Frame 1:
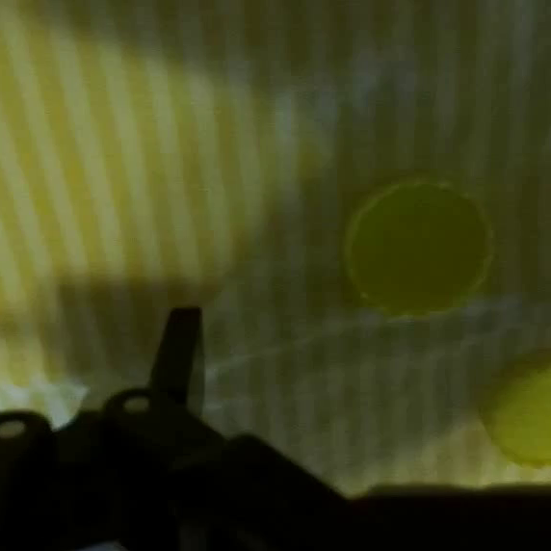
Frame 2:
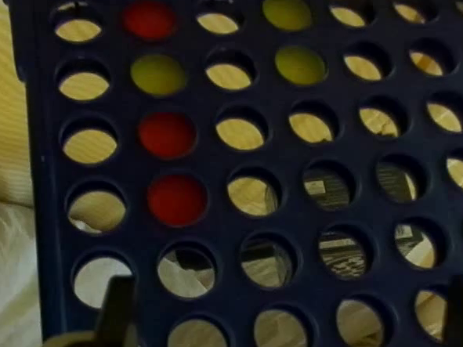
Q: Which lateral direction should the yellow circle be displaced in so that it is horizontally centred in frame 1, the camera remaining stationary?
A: Left.
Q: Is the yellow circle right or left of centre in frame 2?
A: Left.
